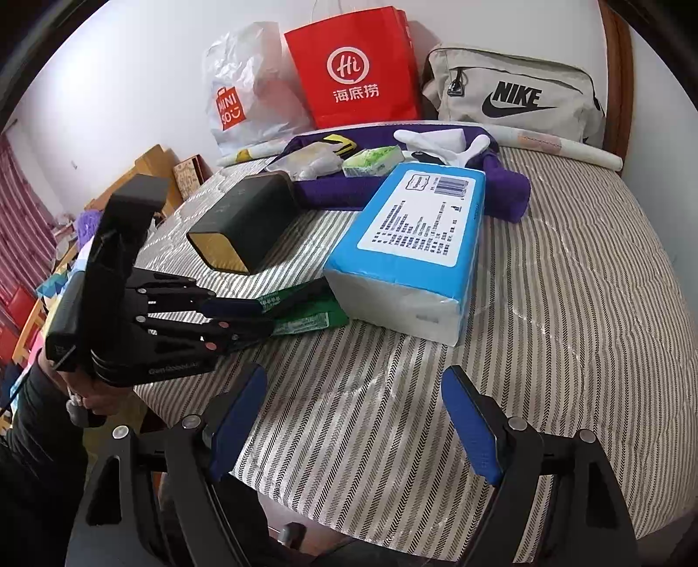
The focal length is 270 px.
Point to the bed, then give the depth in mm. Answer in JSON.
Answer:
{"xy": [567, 305], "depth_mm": 170}

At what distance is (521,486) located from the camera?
0.149 ft

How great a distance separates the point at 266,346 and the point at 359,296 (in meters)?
0.096

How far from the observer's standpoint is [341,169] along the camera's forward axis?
0.367 m

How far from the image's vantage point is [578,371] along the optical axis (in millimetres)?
139

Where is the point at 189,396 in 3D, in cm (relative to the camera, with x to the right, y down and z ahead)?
(-15.0, 9.0, 19.8)

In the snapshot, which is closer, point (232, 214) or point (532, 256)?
point (532, 256)

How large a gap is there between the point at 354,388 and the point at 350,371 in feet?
0.045

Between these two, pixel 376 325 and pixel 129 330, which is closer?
pixel 129 330

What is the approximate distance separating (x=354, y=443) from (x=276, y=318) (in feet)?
0.404

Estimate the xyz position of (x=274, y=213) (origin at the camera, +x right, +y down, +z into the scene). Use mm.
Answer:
(-91, -95, 286)

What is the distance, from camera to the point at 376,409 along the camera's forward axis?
0.166 m

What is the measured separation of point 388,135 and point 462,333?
14.48 inches

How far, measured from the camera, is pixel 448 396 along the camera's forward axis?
0.347 ft

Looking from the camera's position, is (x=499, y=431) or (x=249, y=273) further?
(x=249, y=273)

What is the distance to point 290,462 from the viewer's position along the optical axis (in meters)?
0.152

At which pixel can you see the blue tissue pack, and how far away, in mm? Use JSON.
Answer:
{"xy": [419, 244], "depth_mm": 161}

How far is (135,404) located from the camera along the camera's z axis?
72.9 cm

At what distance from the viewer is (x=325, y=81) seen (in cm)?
41.4
